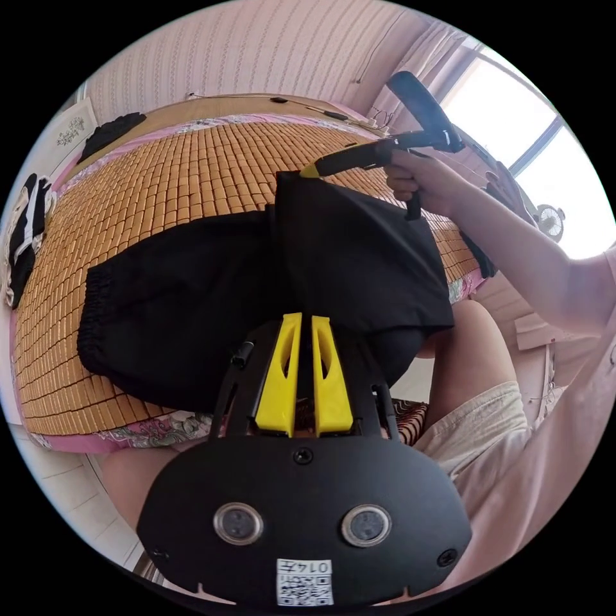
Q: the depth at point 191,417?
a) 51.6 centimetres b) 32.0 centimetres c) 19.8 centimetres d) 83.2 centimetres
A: c)
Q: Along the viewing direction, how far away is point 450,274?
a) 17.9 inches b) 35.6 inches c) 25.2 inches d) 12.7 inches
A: a)
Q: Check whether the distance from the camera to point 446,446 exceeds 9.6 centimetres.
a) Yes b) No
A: a)
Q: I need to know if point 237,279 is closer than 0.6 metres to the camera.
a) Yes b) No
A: a)
